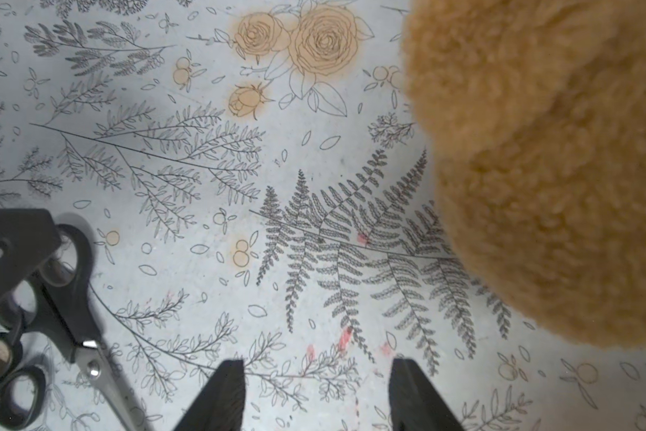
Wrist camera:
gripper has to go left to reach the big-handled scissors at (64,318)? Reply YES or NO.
YES
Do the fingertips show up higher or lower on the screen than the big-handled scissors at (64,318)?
In the picture, the fingertips appear lower than the big-handled scissors at (64,318).
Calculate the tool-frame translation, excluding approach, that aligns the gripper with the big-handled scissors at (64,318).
To center the big-handled scissors at (64,318) on the tool axis, the gripper moves 143 millimetres to the left and 67 millimetres down.
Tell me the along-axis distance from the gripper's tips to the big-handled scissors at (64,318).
The big-handled scissors at (64,318) lies ahead of the gripper tips, along the gripper axis, by 81 millimetres.
